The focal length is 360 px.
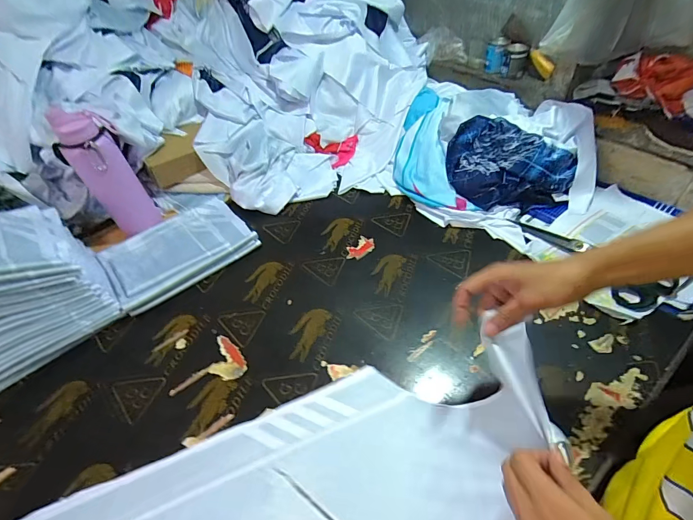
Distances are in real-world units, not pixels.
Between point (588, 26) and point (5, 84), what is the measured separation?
1.08 m

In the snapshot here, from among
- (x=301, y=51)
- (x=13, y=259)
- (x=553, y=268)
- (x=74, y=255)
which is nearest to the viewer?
(x=553, y=268)

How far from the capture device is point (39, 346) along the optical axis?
0.63 m

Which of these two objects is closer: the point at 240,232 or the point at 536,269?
the point at 536,269

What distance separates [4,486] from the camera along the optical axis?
51.0 cm

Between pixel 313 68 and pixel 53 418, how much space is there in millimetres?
899

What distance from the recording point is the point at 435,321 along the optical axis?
0.63m

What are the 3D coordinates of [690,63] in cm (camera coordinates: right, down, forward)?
(61.2, -34.9, 63.9)

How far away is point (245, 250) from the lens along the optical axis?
2.584 ft

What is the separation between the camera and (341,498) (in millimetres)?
470

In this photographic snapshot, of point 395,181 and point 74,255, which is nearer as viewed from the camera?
point 74,255

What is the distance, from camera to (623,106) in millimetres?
723

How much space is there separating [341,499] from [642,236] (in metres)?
0.47

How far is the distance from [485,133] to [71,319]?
34.56 inches

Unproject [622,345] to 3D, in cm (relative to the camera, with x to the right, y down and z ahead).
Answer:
(43.7, 13.6, 56.8)

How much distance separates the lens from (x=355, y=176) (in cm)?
94.2

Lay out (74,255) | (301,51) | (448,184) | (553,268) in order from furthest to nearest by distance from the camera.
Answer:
(301,51) > (448,184) > (74,255) > (553,268)

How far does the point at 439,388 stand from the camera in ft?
1.80

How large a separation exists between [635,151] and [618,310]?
34.0 centimetres

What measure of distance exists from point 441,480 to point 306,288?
397 millimetres

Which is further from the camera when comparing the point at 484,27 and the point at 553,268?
the point at 484,27

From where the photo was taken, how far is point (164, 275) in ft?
2.40

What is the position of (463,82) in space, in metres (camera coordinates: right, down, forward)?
(0.304, -0.464, 0.936)
